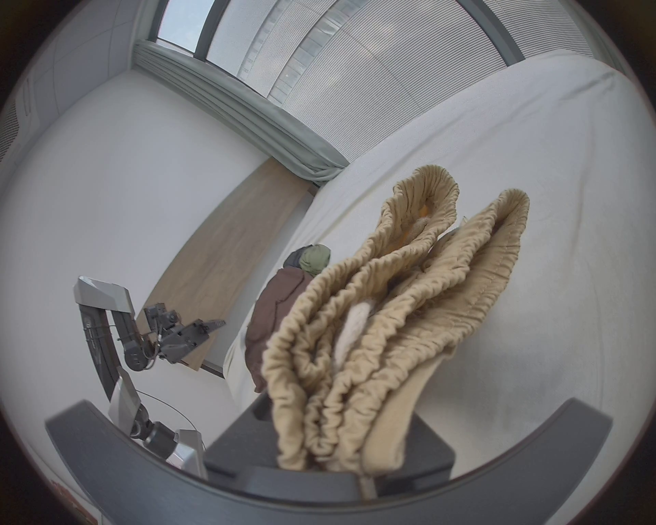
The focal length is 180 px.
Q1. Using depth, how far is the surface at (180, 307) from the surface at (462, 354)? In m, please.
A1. 1.032 m

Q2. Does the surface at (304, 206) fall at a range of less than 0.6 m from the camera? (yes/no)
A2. no

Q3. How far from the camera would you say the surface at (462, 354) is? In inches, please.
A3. 5.7 in

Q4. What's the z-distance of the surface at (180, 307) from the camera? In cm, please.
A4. 70.0 cm

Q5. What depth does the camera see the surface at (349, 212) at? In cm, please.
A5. 60.8 cm

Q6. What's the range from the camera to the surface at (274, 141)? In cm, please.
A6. 108.2 cm

